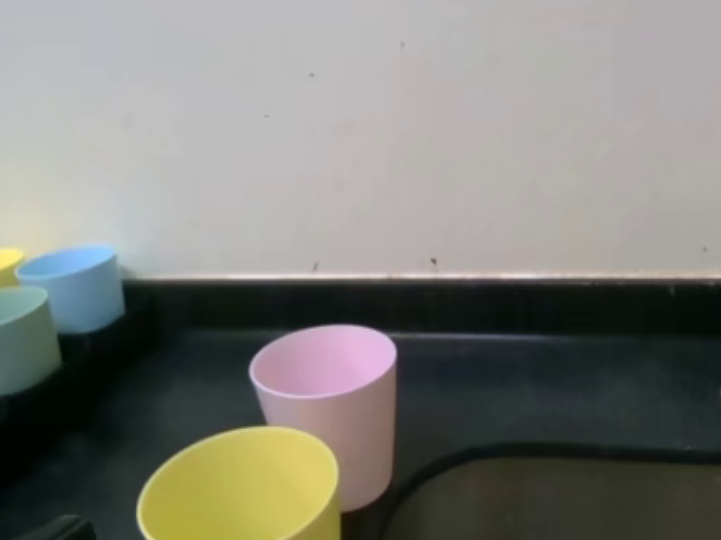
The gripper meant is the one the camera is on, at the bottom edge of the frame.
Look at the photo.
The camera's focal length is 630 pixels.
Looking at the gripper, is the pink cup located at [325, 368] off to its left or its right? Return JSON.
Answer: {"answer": "left"}
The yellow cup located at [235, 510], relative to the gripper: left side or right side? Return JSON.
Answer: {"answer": "left"}
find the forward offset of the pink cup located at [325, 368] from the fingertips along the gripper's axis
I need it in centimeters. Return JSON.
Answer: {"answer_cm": 22.9}
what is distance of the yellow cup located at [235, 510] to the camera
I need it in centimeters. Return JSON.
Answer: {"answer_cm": 27.1}
